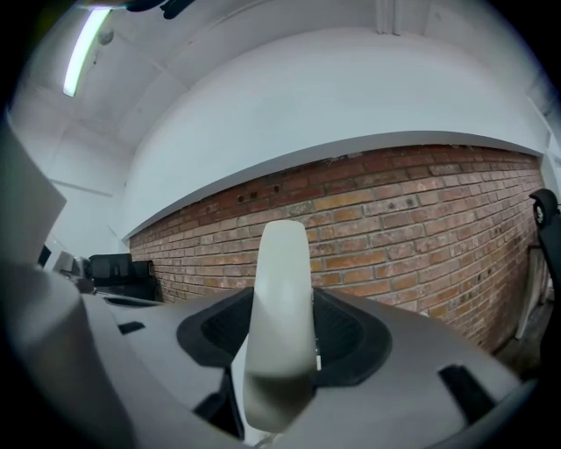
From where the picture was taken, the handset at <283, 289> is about 9 centimeters away.
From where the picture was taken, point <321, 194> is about 52 centimeters away.
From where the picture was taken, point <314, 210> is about 53 centimeters away.
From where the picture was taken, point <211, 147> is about 57 centimeters away.
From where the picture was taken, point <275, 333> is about 7 centimeters away.
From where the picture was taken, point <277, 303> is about 8 centimeters away.
